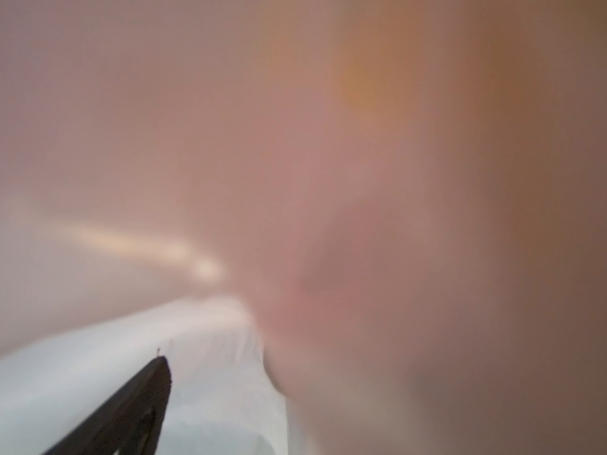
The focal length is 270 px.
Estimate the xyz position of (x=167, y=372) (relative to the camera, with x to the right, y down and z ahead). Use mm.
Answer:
(-51, 50, 97)

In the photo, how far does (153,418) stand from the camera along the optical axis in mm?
92

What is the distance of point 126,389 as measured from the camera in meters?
0.081

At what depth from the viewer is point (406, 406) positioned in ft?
0.554

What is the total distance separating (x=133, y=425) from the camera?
8.1cm

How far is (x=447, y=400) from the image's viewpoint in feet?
0.243

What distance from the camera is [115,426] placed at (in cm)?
7.3

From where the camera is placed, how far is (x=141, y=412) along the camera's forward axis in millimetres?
85

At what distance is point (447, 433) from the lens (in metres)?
0.076

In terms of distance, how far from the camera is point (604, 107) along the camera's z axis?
85mm
